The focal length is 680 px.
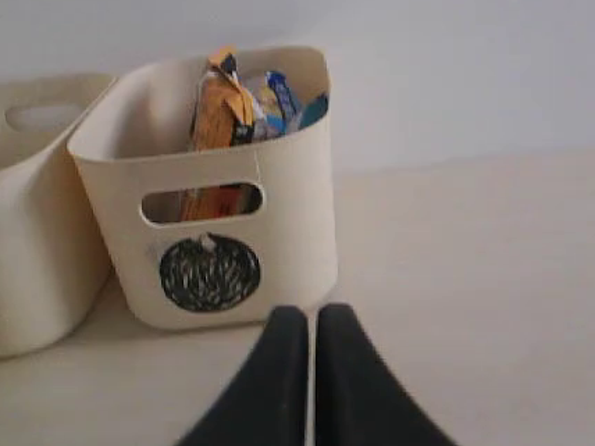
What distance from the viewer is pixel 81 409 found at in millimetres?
449

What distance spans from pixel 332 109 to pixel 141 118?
185 millimetres

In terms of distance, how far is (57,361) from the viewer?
496mm

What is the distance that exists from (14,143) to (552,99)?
1.717ft

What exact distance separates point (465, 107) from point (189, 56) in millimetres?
272

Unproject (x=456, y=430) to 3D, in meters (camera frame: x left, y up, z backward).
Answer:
(-0.088, -0.114, -0.390)

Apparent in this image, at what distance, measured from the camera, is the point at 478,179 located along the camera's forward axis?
65.6 centimetres

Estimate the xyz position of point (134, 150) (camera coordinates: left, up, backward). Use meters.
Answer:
(0.138, 0.061, -0.582)

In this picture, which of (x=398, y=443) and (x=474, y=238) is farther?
(x=474, y=238)

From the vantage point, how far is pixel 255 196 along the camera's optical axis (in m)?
0.49

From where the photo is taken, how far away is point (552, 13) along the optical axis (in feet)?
2.02

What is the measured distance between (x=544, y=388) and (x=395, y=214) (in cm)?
24.0

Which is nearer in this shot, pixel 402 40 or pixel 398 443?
pixel 398 443

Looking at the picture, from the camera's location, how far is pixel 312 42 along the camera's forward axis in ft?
2.07

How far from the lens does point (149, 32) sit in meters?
0.63

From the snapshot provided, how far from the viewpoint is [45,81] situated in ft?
2.10

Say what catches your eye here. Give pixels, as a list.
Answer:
- circle bin [209,192]

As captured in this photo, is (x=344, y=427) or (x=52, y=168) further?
(x=52, y=168)
